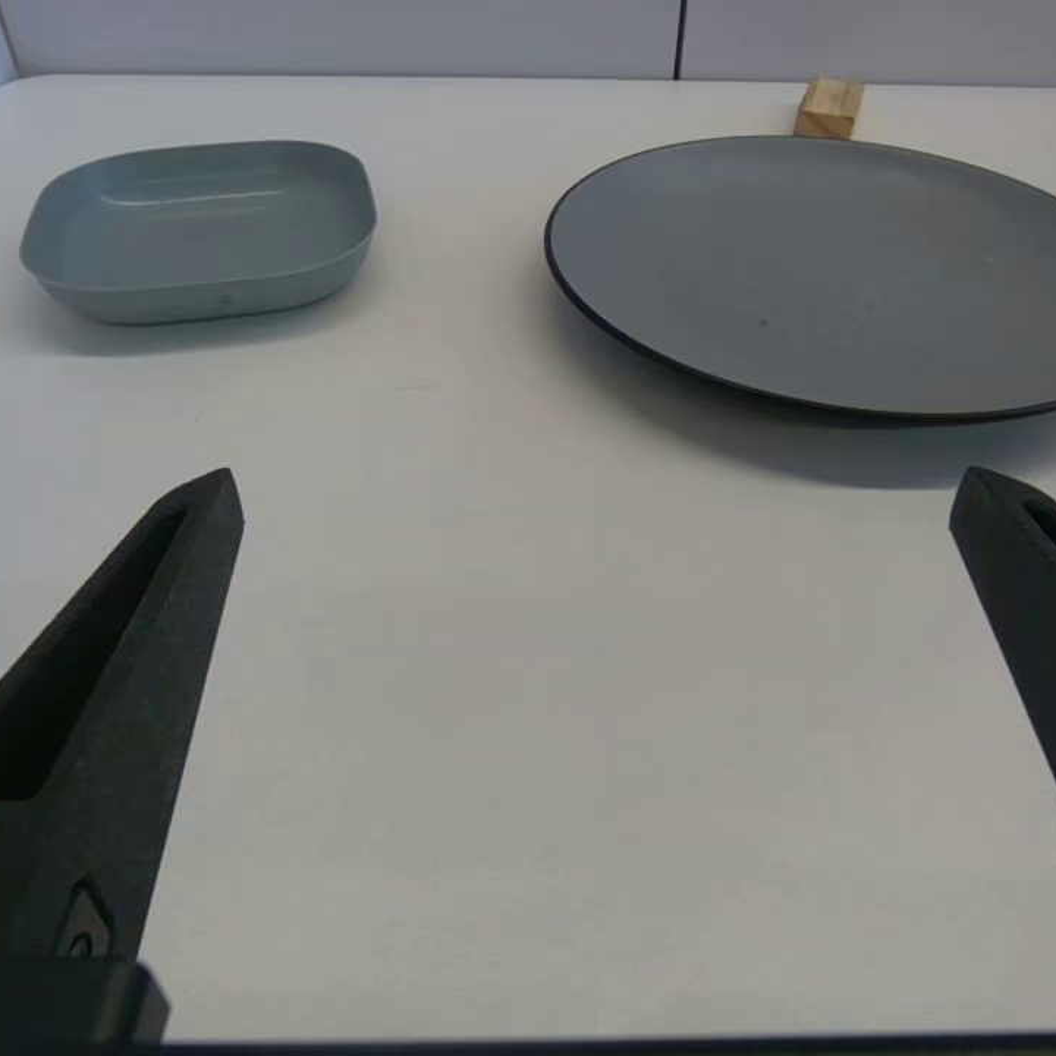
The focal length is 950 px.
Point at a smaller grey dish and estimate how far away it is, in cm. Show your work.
Location: (181, 232)
Endpoints: (20, 249), (375, 214)
Span in pixels = √((375 - 20)² + (249 - 214)²) = 357 px
True span ≈ 13.6 cm
Distance from the camera = focal length × true span / span in pixels = 950 × 13.6 / 357 = 36.2 cm
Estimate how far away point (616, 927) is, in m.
0.19
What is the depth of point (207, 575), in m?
0.11
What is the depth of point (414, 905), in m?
0.19
